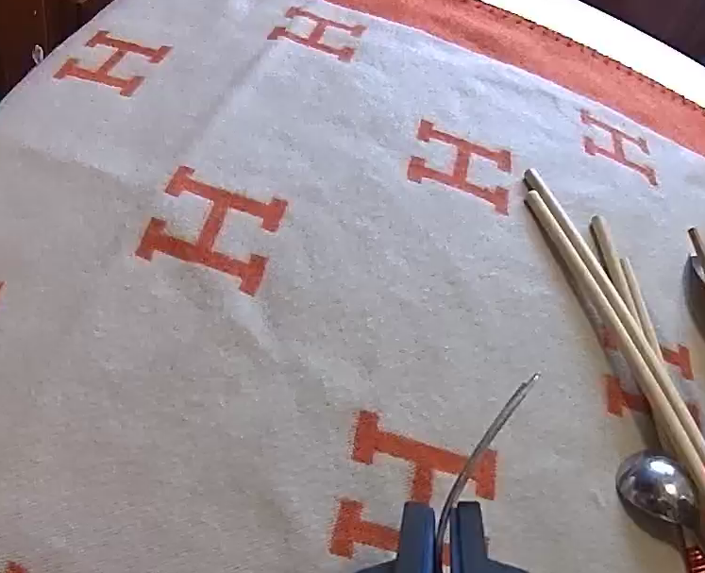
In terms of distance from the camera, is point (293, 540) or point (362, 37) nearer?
point (293, 540)

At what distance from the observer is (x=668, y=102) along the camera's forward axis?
0.348m

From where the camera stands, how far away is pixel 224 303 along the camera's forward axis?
0.185 metres

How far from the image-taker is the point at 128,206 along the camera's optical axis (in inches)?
7.91

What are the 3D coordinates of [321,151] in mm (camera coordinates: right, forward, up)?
(-14, 236, 56)

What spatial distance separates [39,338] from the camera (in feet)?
0.541

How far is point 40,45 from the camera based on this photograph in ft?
1.140

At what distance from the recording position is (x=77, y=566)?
0.424ft

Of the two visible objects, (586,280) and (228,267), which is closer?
(228,267)

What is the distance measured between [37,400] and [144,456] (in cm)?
3.9

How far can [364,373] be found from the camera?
0.591 ft

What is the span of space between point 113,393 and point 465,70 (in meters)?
0.241

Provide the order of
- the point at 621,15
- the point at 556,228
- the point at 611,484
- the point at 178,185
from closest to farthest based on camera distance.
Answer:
the point at 611,484, the point at 178,185, the point at 556,228, the point at 621,15

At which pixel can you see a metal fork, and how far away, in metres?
(494, 429), 0.177 metres

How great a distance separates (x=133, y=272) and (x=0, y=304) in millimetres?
48

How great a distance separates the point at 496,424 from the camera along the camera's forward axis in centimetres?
17.8

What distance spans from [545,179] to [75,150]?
0.206 metres

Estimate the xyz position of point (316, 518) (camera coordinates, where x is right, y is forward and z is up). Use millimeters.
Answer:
(-11, 150, -63)
